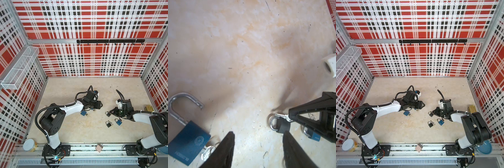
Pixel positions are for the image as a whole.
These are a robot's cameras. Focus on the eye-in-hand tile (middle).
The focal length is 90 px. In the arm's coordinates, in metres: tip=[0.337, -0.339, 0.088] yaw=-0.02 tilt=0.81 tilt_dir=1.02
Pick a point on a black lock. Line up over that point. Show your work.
Black lock: pixel (281, 125)
Going straight down, the gripper lands at: (236, 124)
Offset right in the picture ≈ 0.089 m
Offset up in the picture ≈ -0.008 m
Picture right, in the arm's axes = (cos(yaw), sin(yaw)) = (cos(-0.02), sin(-0.02)) = (1.000, -0.020)
Picture up, in the arm's axes = (-sin(yaw), cos(yaw)) = (0.020, 1.000)
Move = offset right × picture right + offset up × picture up = 0.089 × (1.000, -0.020) + (-0.008) × (0.020, 1.000) = (0.089, -0.010) m
Goal = tip + move = (0.337, -0.339) + (0.089, -0.010) = (0.426, -0.349) m
Distance to move = √(0.089² + (-0.010)²) = 0.090 m
Lined up before moving (within 0.02 m)? 0.090 ≥ 0.02, so no
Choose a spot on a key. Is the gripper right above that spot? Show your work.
Key: pixel (280, 115)
Going straight down, the gripper lands at: (236, 124)
Offset right in the picture ≈ 0.093 m
Offset up in the picture ≈ 0.009 m
Picture right, in the arm's axes = (cos(yaw), sin(yaw)) = (cos(-0.02), sin(-0.02)) = (1.000, -0.020)
Picture up, in the arm's axes = (-sin(yaw), cos(yaw)) = (0.020, 1.000)
Move = offset right × picture right + offset up × picture up = 0.093 × (1.000, -0.020) + 0.009 × (0.020, 1.000) = (0.093, 0.007) m
Goal = tip + move = (0.337, -0.339) + (0.093, 0.007) = (0.430, -0.332) m
Distance to move = √(0.093² + 0.007²) = 0.093 m
Lined up (within 0.02 m)? 0.093 ≥ 0.02, so no
